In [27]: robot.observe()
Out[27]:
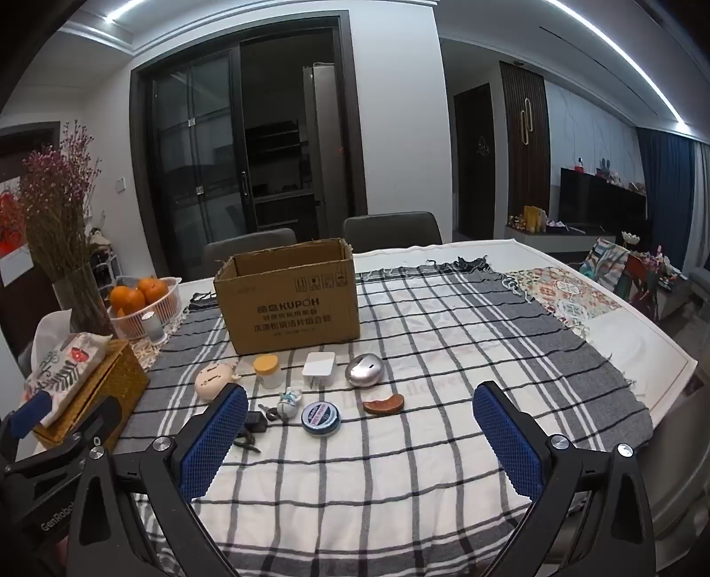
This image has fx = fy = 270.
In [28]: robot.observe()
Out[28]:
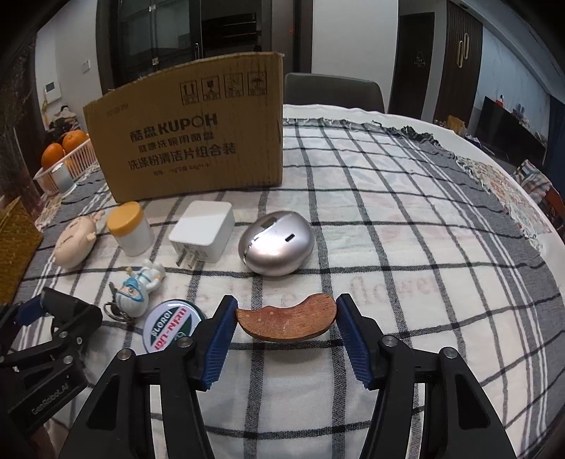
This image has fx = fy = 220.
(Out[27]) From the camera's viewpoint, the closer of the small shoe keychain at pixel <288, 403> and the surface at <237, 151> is the small shoe keychain at pixel <288, 403>.
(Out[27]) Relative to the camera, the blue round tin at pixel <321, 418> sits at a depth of 0.32 metres.
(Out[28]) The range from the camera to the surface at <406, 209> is 0.22 metres.
